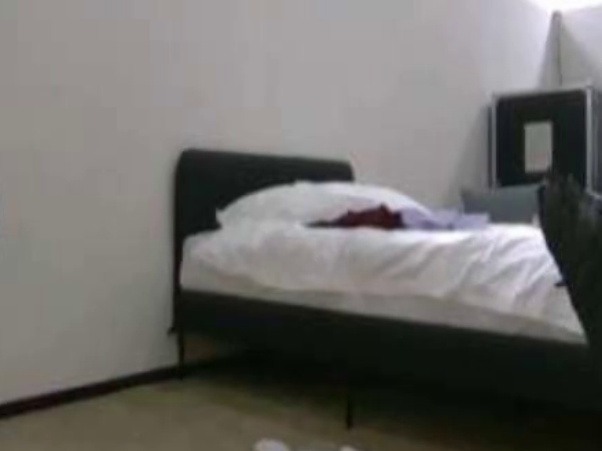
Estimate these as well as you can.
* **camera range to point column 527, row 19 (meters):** 6.247
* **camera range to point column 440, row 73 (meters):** 5.022
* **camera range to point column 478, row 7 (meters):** 5.492
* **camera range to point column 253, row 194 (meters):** 3.184
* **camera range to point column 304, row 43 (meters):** 3.804
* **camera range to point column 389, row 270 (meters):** 2.397
